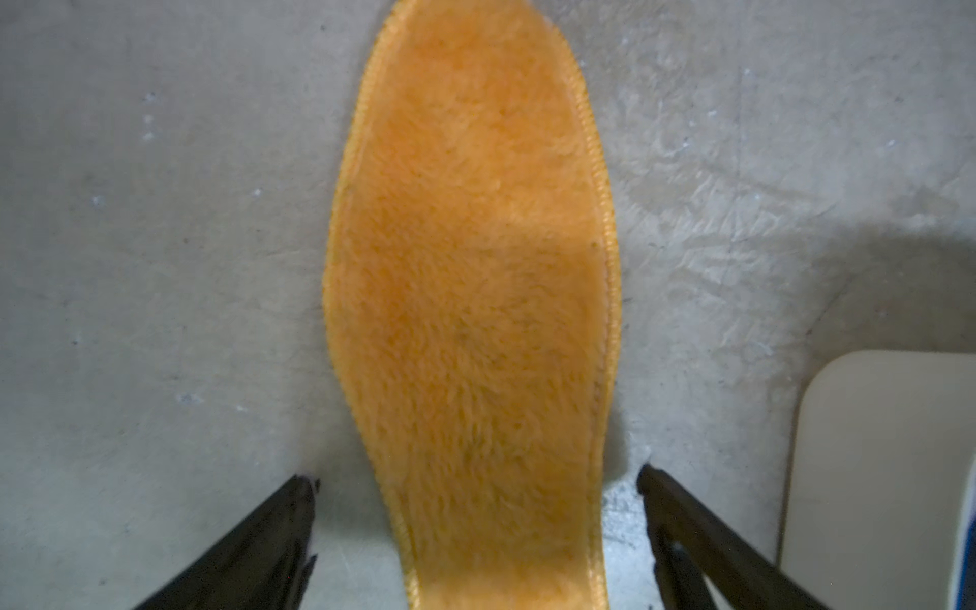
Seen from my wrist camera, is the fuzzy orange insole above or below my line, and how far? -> Up: 52 mm
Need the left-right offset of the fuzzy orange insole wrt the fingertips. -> Left: 3 mm
